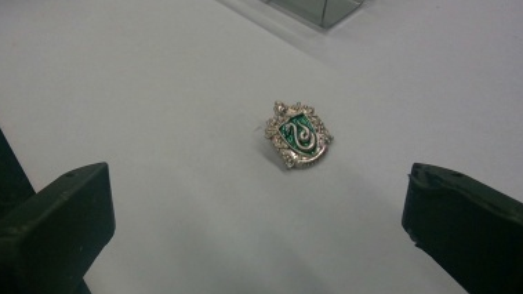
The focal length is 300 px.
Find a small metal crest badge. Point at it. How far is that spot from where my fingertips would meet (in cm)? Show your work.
Where the fingertips would meet: at (255, 171), depth ≈ 11.2 cm
Small metal crest badge: at (297, 134), depth ≈ 16.4 cm
Forward = object depth - fingertip depth = 16.4 - 11.2 = 5.2 cm
Right of the fingertips ≈ 2.7 cm
Down from the fingertips ≈ -1.7 cm
Straight-line distance = sqrt(forward^2 + right^2 + down^2) = sqrt(5.2^2 + 2.7^2 + (-1.7)^2) = 6.1 cm
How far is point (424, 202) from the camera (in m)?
0.081
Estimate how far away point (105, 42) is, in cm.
24.1
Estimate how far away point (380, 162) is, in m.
0.161
